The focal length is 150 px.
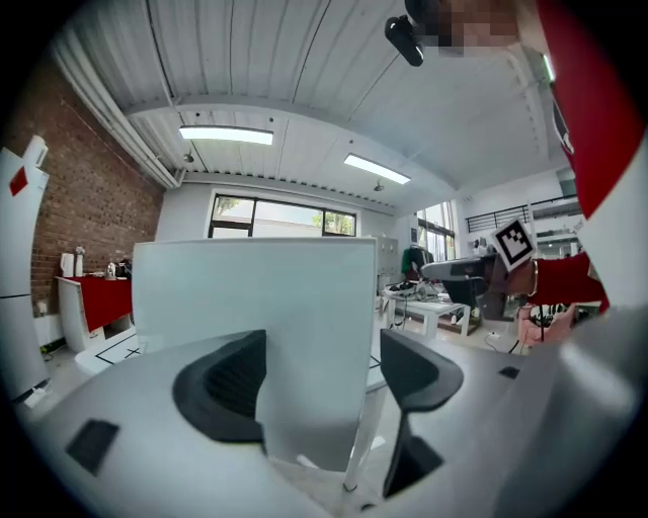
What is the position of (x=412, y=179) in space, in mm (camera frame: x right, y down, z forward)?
(1697, -1539, 2552)

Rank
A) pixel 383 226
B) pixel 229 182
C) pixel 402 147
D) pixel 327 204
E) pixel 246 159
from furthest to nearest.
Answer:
pixel 383 226
pixel 327 204
pixel 229 182
pixel 246 159
pixel 402 147

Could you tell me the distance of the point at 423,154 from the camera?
1.857 metres

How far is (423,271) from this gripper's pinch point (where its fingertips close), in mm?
217

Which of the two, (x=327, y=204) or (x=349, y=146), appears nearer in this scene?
(x=349, y=146)

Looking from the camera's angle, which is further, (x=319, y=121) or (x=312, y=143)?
(x=312, y=143)

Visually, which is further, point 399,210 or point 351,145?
point 399,210

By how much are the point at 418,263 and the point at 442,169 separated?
2.466m

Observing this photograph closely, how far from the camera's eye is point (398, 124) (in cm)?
143.2

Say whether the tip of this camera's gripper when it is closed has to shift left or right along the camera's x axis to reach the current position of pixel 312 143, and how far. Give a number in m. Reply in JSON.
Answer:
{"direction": "left", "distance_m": 0.194}

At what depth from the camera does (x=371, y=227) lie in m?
3.799

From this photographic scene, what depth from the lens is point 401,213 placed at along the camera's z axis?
154.86 inches

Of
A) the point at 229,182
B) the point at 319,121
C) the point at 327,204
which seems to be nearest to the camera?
the point at 319,121

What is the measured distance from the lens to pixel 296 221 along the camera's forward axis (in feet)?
10.968

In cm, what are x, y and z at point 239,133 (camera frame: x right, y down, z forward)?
(-93.6, -137.2, 126.0)

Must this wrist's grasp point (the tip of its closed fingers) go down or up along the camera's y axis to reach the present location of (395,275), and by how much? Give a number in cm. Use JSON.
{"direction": "down", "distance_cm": 36.8}

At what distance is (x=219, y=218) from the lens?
8.894 feet

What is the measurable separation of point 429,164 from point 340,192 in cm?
195.1

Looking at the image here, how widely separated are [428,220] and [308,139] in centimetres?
541.9

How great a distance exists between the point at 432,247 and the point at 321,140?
549.1 cm

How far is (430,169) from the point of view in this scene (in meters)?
2.012

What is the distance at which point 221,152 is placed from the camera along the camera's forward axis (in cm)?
187.4

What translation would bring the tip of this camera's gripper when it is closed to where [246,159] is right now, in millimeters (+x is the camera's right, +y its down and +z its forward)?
(-1333, -1725, 2036)

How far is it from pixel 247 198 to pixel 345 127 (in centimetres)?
243.3

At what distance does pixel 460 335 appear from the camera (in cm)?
177.2

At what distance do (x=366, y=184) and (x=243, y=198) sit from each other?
2.615m

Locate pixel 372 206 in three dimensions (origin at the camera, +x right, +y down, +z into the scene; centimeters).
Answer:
(120.1, -132.7, 372.9)
